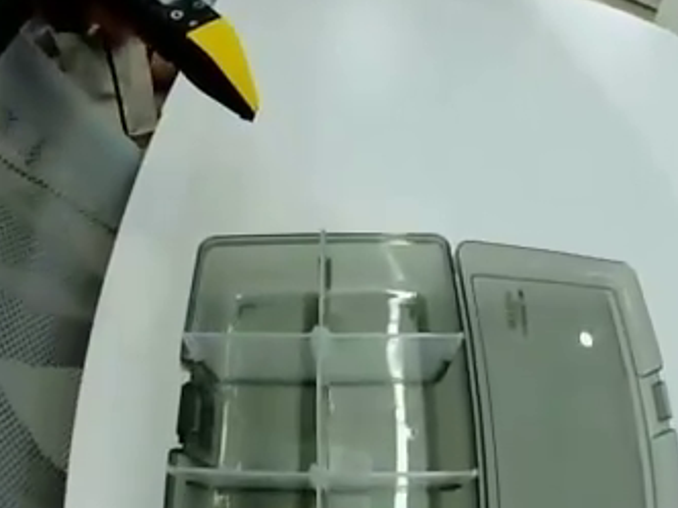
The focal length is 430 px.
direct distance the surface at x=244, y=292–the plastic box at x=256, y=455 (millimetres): 87
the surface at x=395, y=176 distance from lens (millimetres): 290
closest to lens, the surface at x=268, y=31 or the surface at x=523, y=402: surface at x=523, y=402
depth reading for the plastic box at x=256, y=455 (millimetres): 182
